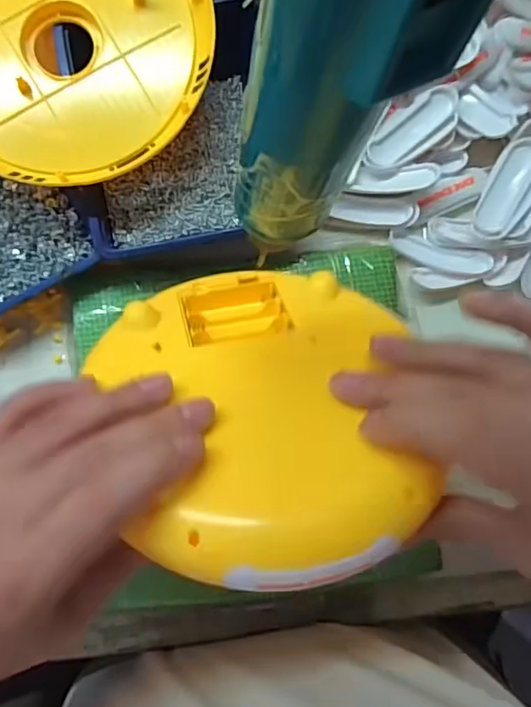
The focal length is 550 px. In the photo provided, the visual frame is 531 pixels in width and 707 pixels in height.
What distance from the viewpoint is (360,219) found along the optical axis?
1.314 feet

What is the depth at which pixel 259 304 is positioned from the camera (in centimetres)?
31.7

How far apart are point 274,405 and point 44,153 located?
20.9 centimetres

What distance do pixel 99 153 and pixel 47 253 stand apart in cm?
7.5

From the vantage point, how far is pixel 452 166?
0.41 m

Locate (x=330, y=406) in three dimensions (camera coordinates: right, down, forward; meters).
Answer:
(0.027, 0.023, 0.249)

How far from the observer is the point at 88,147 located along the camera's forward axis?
319mm

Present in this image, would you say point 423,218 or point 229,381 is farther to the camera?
point 423,218

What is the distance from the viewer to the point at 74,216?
13.62 inches

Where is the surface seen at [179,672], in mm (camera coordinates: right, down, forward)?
(-52, 186, 329)

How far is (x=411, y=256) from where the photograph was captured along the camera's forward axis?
1.350ft

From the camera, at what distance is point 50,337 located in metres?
0.37

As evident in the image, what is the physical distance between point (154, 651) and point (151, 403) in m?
0.21

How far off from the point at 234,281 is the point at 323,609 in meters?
0.22

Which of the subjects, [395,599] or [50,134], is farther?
[395,599]

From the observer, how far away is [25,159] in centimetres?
31.1

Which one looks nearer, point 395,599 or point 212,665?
point 212,665

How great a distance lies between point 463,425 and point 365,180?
0.775 feet

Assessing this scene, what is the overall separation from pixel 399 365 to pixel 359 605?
0.20 meters

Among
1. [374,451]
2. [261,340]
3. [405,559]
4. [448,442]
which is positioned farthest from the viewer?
[405,559]

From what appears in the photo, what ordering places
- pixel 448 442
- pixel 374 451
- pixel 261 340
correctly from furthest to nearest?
pixel 261 340, pixel 374 451, pixel 448 442

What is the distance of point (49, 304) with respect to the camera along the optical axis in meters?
0.37

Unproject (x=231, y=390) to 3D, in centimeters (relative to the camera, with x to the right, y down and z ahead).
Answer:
(-1.7, 1.7, 25.5)
